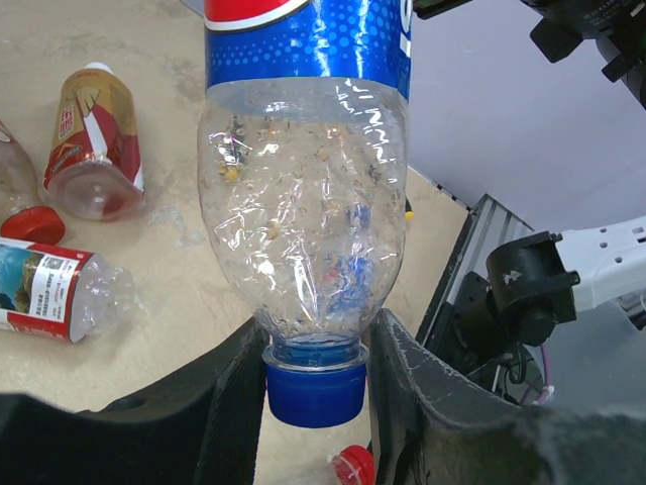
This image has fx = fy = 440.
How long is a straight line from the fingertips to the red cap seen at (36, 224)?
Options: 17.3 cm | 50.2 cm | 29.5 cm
29.5 cm
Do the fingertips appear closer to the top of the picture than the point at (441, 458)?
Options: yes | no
yes
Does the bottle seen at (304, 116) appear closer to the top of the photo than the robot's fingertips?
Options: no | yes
yes
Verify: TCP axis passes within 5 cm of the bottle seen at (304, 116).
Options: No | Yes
No
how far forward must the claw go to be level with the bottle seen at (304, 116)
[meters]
0.009 m
